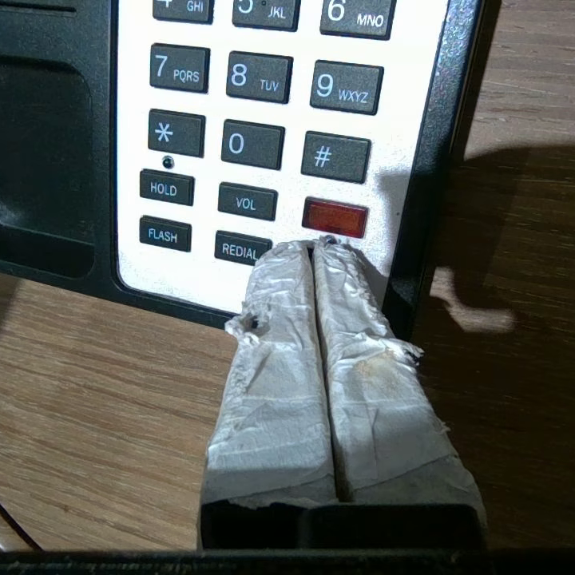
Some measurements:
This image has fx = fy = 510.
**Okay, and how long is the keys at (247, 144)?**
0.014m

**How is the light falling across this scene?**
Bright on the keypad, with dark shadows at right

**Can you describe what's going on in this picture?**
A gripper with two fingers wrapped in worn, whitish tape is reaching over the lower part of a telephone keypad. The phone has a black body with a silvery-white panel and dark buttons, and it sits on a brown wood-grain surface.

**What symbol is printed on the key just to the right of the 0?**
Hash

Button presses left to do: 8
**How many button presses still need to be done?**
8 button presses

